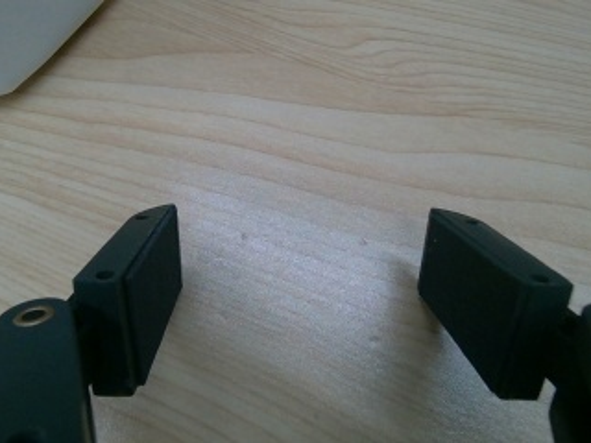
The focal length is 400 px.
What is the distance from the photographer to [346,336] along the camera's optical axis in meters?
0.10

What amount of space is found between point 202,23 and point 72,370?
14.5cm

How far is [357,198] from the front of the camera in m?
0.12

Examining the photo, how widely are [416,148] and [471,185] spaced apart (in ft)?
0.07

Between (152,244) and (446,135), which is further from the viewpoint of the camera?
(446,135)

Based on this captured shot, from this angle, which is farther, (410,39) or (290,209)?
(410,39)

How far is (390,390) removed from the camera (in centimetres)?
9.7

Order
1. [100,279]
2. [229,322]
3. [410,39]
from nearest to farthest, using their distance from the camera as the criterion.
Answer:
[100,279], [229,322], [410,39]

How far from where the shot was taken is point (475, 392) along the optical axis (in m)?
0.10

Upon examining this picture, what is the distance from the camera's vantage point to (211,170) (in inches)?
4.84

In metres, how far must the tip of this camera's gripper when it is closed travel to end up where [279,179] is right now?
0.02

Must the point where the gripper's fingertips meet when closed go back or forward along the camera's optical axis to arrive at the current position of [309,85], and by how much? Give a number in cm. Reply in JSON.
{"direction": "forward", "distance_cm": 3.0}

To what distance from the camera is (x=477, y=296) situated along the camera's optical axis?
7.8 centimetres

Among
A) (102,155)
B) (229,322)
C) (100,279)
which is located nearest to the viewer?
(100,279)

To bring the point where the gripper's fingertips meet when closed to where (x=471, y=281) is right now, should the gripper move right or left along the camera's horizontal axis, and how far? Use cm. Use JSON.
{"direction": "right", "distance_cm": 3.3}

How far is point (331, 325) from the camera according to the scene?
10.3cm

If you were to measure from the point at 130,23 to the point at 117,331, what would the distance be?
138 millimetres

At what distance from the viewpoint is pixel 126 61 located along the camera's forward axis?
5.65 inches

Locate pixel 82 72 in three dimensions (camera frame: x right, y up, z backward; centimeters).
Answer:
(-7.7, 5.4, -13.9)

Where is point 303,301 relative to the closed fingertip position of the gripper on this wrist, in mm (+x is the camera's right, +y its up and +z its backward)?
(1, -14, 7)

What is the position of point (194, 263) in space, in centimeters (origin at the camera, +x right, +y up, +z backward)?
(-2.8, -1.1, -10.8)

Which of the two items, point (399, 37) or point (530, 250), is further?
point (399, 37)

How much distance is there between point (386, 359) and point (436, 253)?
0.03 m

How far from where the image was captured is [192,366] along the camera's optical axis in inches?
3.76

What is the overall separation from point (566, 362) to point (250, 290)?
0.07 m

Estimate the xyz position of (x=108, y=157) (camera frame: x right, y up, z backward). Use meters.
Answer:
(-0.059, 0.020, -0.123)
